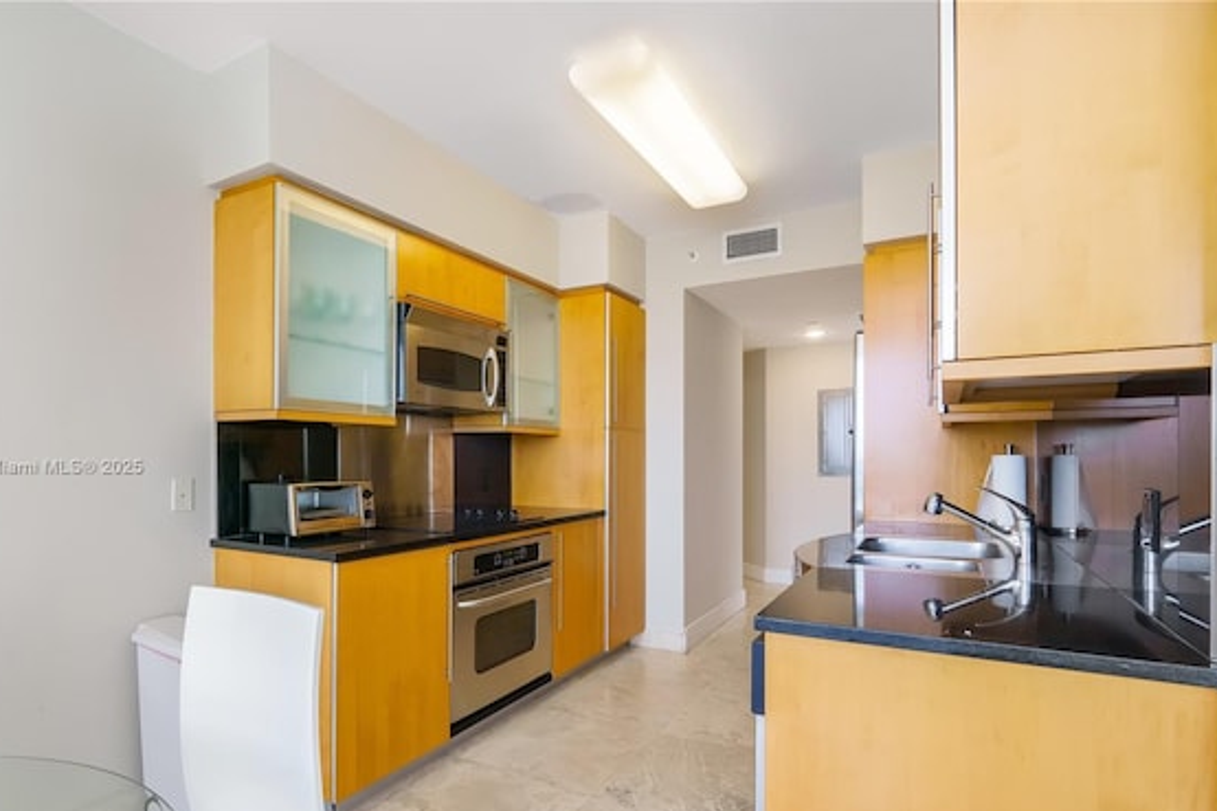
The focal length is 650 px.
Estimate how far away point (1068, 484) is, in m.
2.625
